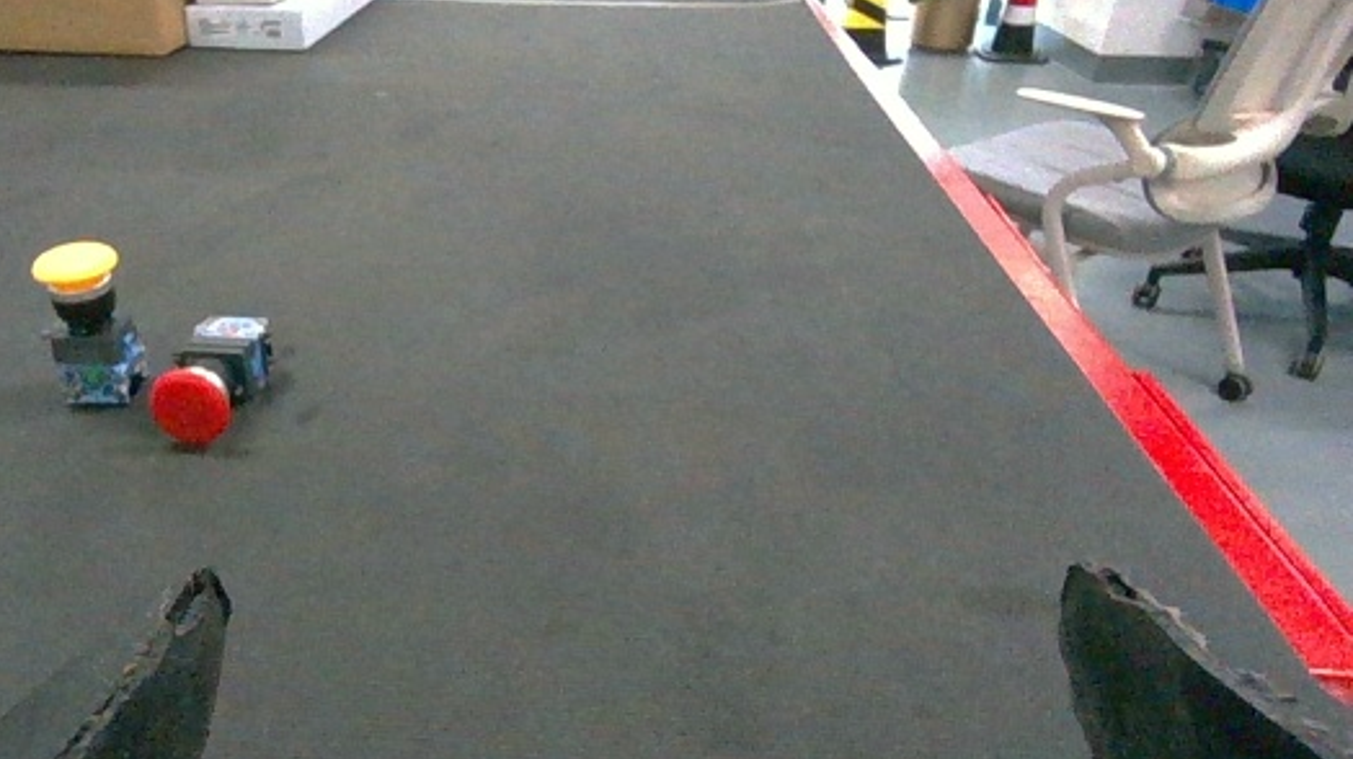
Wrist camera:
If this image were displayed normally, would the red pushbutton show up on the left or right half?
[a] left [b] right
a
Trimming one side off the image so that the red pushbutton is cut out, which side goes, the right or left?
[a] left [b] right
a
